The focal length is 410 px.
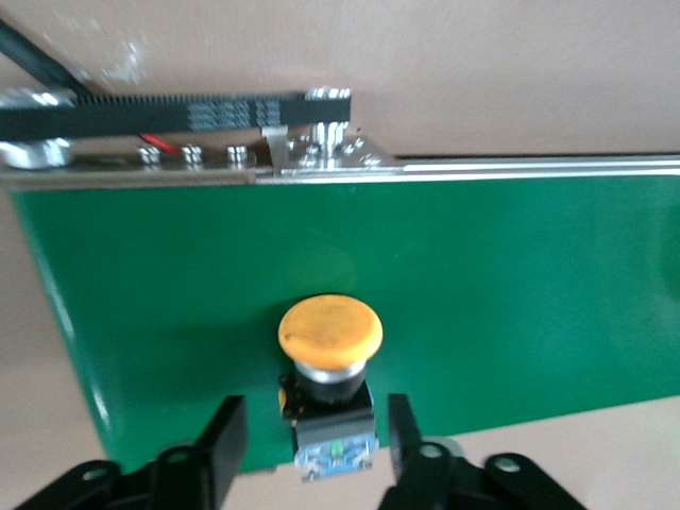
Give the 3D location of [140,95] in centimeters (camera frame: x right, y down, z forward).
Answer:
(-9.0, -7.3, 18.1)

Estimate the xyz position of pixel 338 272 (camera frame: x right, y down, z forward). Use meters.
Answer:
(-0.002, 0.005, 0.167)

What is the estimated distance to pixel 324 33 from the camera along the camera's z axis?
0.608 ft

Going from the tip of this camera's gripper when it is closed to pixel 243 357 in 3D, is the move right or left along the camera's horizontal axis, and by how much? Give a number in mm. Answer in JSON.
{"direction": "left", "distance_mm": 32}

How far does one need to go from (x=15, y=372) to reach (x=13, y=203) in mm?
151

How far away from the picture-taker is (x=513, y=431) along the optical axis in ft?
1.200

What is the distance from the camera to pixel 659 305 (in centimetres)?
22.1

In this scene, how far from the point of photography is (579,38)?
0.212 metres

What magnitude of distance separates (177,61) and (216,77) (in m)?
0.017

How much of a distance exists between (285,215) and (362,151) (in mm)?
51

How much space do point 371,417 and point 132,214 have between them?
0.119m

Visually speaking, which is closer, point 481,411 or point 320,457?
point 320,457

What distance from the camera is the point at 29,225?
0.135 metres

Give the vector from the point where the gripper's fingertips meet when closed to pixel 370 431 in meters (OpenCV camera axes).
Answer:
(0.022, 0.009, 0.006)

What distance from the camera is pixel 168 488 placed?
95mm

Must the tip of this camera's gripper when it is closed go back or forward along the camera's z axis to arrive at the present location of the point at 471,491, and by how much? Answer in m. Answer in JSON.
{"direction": "back", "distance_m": 0.060}

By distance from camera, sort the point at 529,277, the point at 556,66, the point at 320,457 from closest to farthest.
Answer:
the point at 320,457, the point at 529,277, the point at 556,66

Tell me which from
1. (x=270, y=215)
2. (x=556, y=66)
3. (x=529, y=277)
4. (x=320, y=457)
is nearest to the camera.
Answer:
(x=270, y=215)

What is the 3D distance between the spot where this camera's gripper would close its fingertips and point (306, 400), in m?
0.008

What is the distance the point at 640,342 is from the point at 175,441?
0.252m

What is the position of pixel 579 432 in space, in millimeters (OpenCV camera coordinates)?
(226, 166, 391)

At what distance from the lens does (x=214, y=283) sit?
0.516 feet

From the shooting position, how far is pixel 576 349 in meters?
0.220

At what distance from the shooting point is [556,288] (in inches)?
7.80

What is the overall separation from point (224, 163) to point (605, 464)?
0.496 metres
